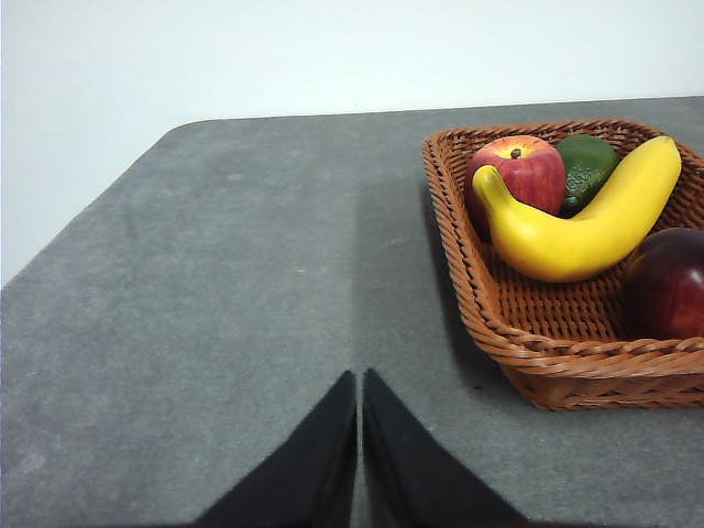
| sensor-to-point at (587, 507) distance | 21 cm |
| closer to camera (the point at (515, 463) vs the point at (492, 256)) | the point at (515, 463) |
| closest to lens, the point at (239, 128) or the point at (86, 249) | the point at (86, 249) |
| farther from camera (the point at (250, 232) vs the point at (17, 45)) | the point at (17, 45) |
